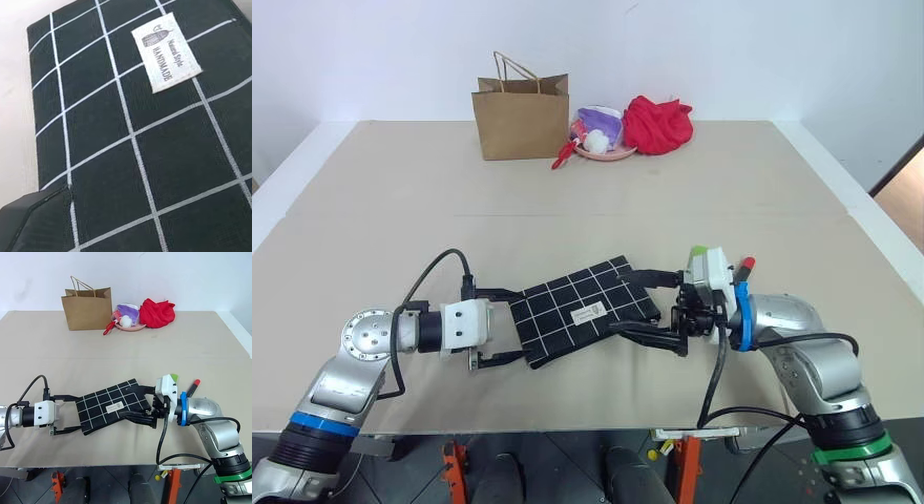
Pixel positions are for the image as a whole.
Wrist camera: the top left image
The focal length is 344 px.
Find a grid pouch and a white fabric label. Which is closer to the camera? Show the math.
Grid pouch: at (168, 160), depth ≈ 13.4 cm
White fabric label: at (167, 53), depth ≈ 16.5 cm
Compare the depths: 13.4 < 16.5
Answer: grid pouch
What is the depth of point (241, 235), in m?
0.108
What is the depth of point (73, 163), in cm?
15.6
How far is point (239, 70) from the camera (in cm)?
14.0
